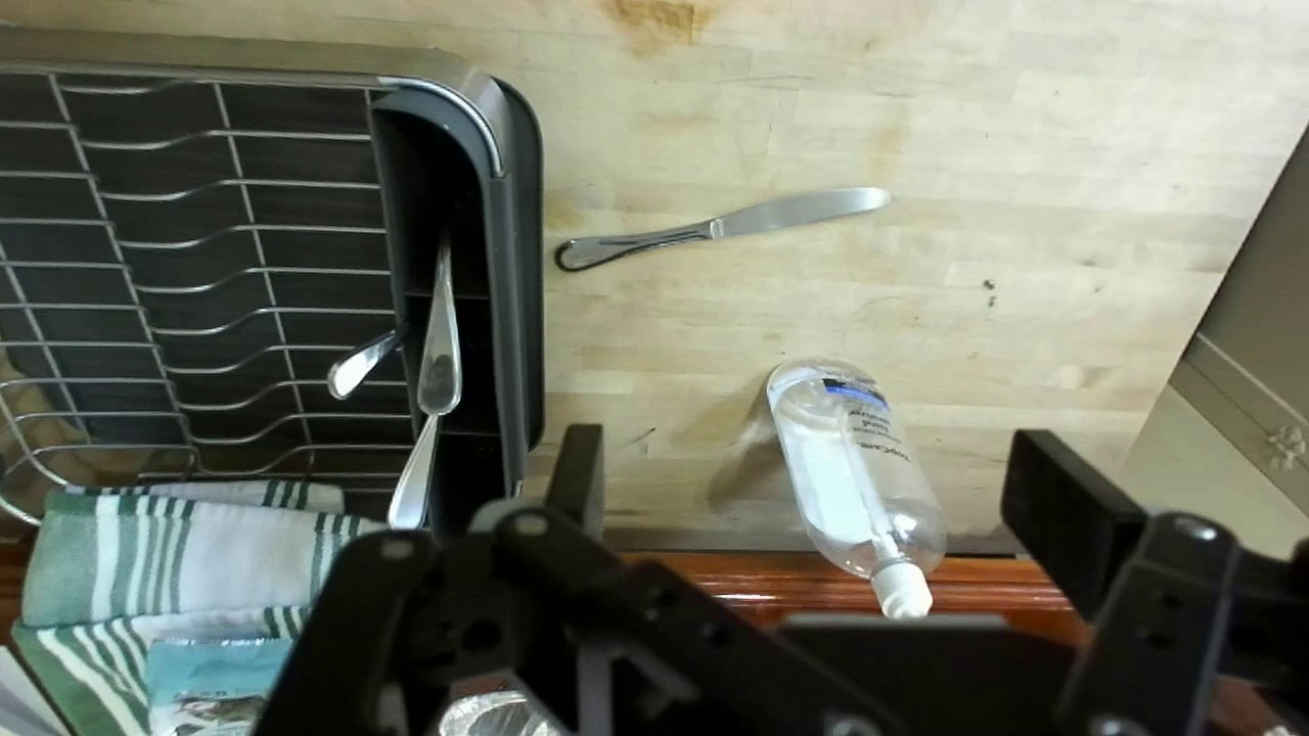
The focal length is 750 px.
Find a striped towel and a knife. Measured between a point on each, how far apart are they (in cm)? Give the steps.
Striped towel: at (161, 563), depth: about 51.3 cm
Knife: at (806, 208), depth: about 54.9 cm
Offset across the image: about 51.3 cm
Depth offset = 54.9 - 51.3 = 3.6 cm
Total distance = sqrt(offset across the image^2 + depth offset^2) = sqrt(51.3^2 + 3.6^2) = 51.4 cm
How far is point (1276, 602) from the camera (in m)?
0.109
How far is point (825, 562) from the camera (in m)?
0.576
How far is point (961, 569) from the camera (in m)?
0.649
